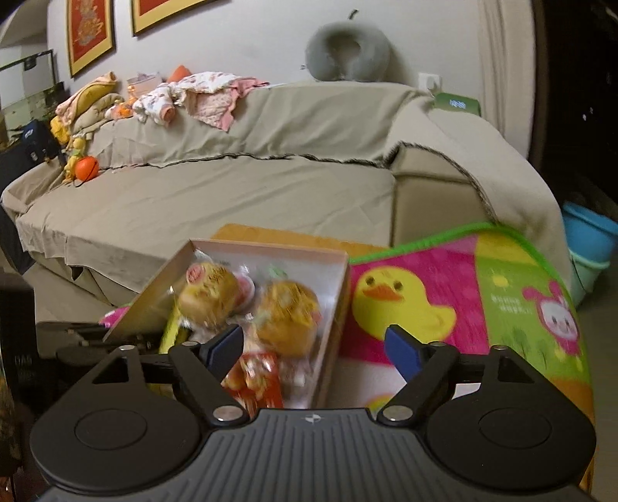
distance pixel (185, 153) and the grey neck pillow near (348, 52)
(in centimeters) Leave out the unit. It may not be in the frame, in which case answer skip.
Answer: 82.7
Pixel (114, 330) from pixel (135, 262), distance? (in centimeters) Leave out the unit.
Answer: 53.5
Which is the far one, pixel (377, 319) or the orange ball? It may not be in the frame, in which case answer skip.
Answer: orange ball
Which has more distance from the camera: pixel (208, 219) or pixel (123, 97)?
Answer: pixel (123, 97)
